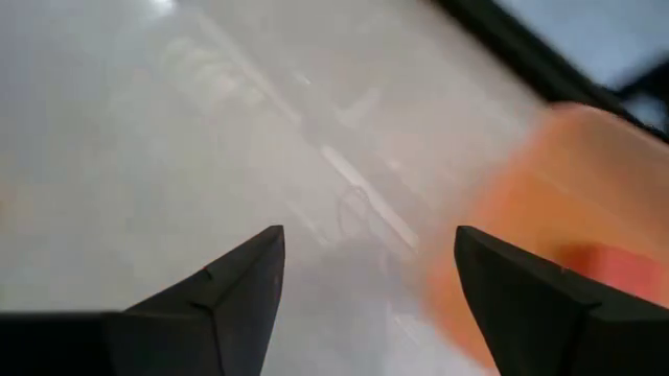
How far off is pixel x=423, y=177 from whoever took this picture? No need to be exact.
9 inches

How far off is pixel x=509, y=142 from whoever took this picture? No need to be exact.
9 inches

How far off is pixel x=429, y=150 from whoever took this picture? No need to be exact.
9 inches

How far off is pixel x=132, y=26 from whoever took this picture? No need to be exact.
11 inches

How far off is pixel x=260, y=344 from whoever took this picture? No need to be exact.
3 inches

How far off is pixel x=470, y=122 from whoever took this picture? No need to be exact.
9 inches

